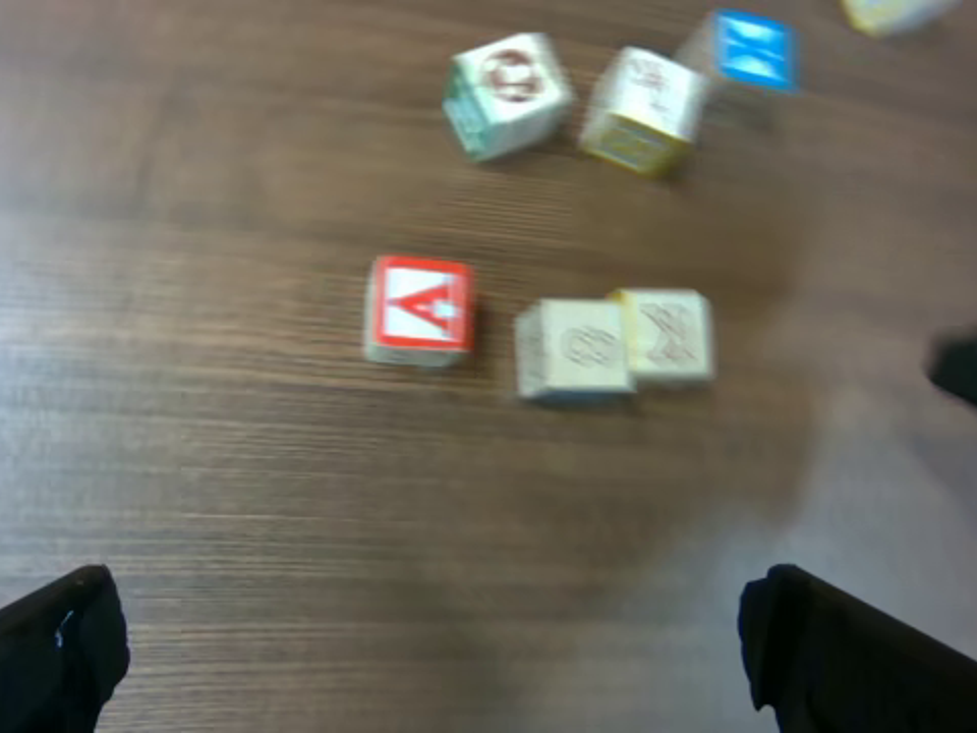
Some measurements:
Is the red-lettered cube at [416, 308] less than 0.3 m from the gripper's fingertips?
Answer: Yes
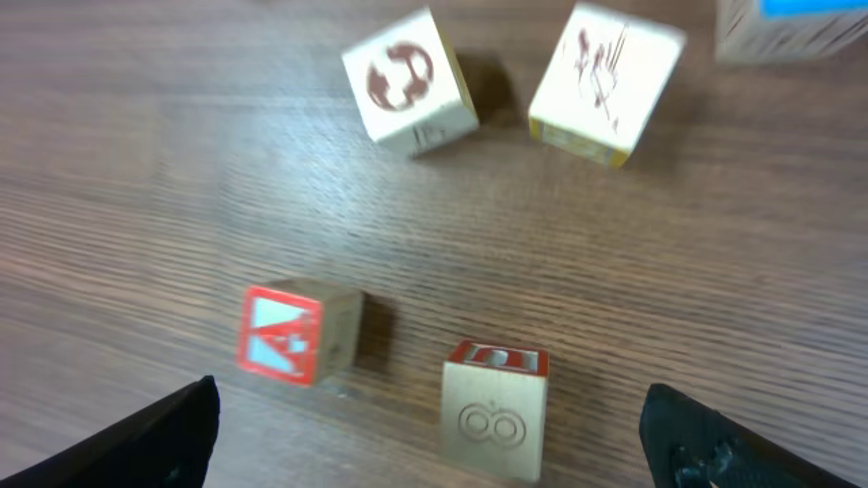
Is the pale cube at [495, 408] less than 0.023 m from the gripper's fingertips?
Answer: No
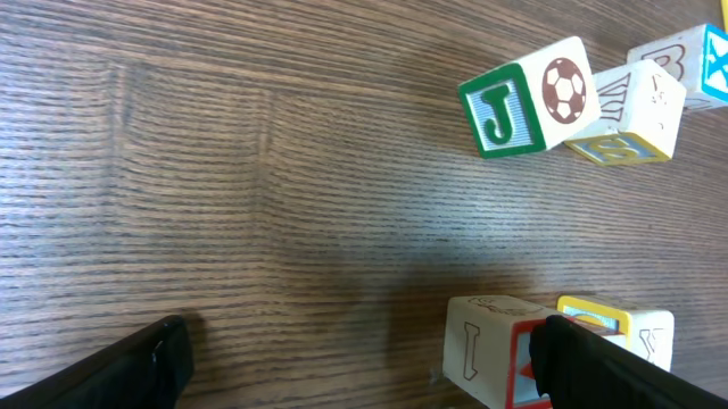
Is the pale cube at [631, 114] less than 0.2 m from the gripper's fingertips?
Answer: Yes
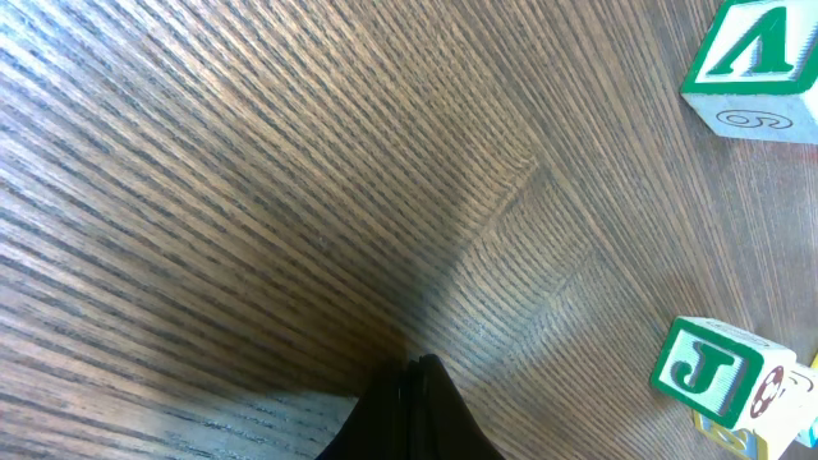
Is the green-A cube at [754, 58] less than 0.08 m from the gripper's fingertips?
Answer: No
